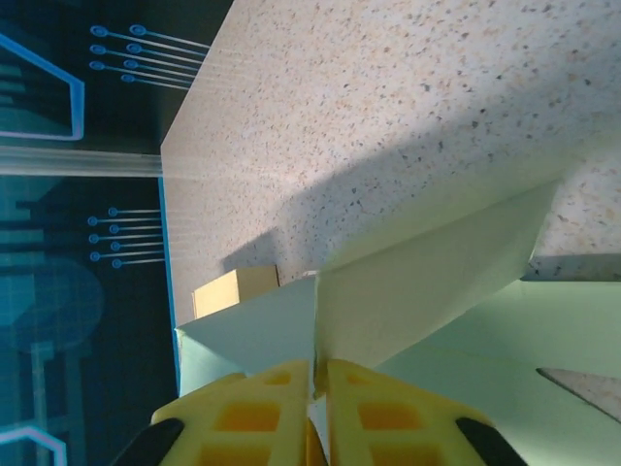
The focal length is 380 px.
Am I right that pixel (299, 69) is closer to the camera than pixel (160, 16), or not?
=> Yep.
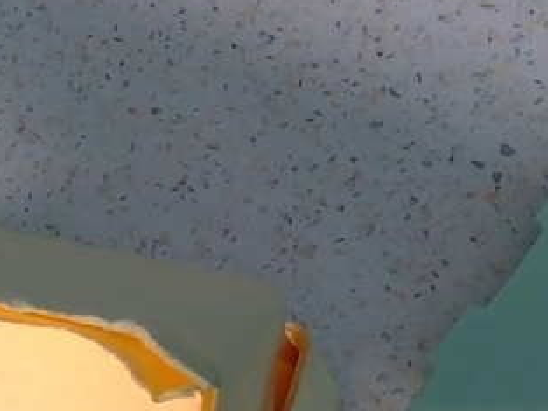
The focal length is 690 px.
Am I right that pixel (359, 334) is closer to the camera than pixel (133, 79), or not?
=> Yep.
